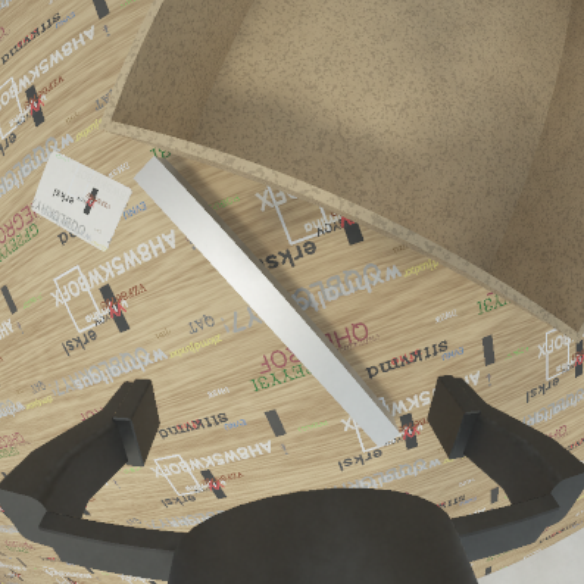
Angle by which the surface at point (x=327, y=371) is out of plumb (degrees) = 90 degrees
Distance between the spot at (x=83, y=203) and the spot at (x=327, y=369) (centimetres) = 23 centimetres
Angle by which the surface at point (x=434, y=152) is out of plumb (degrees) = 90 degrees
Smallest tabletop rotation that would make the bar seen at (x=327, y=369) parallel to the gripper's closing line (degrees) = 49 degrees
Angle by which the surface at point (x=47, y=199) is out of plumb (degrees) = 90 degrees
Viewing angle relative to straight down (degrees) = 14 degrees
